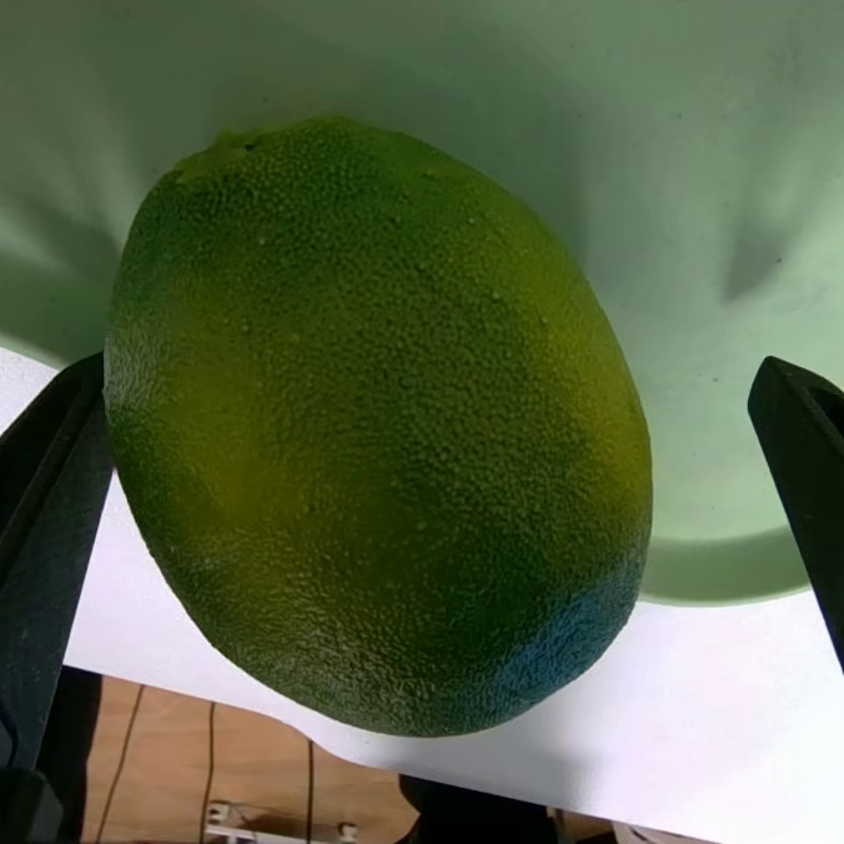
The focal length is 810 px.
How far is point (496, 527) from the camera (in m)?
0.078
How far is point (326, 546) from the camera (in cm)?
7.8
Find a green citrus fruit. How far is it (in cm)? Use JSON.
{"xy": [375, 426], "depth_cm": 7.6}
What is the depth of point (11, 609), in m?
0.079
